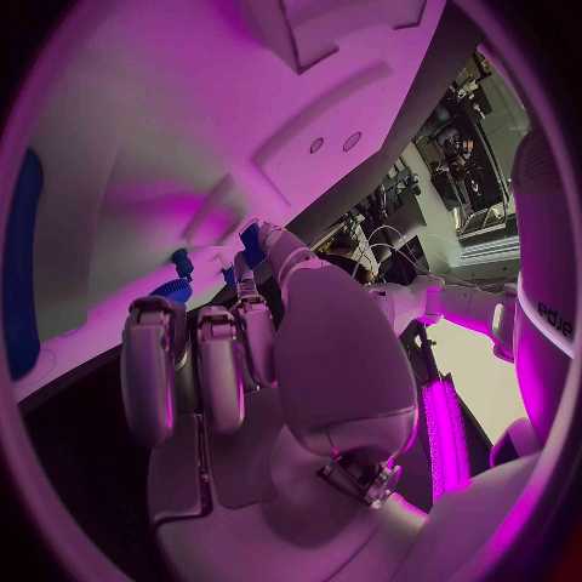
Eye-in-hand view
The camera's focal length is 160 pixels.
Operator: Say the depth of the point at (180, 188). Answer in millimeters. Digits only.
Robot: 69
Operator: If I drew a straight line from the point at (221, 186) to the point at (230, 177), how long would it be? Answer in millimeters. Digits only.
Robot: 7
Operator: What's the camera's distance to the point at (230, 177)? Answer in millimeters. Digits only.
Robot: 88
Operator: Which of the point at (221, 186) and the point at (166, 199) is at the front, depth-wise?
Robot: point at (166, 199)
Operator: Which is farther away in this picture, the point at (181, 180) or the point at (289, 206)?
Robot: point at (289, 206)
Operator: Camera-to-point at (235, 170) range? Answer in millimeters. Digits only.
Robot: 88
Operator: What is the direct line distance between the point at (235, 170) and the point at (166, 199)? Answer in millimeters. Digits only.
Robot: 43
